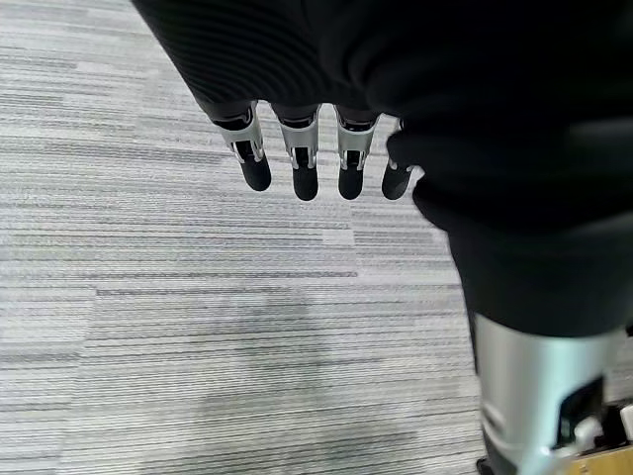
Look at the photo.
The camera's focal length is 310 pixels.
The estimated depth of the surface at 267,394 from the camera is 49.1 centimetres.
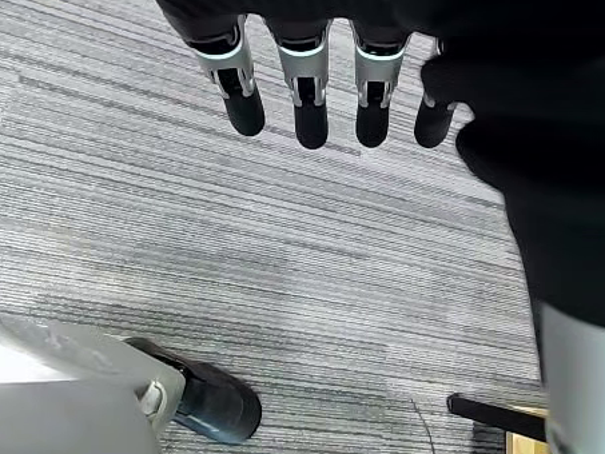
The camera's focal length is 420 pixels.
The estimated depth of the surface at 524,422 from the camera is 45.2 centimetres.
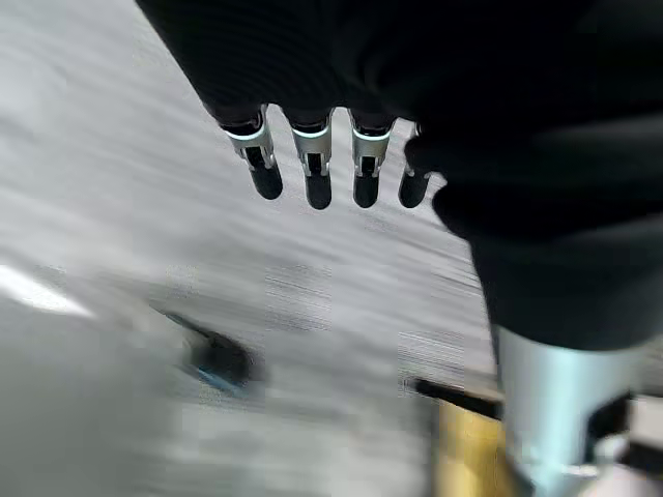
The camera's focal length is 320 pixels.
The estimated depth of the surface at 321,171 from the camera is 16.8 centimetres.
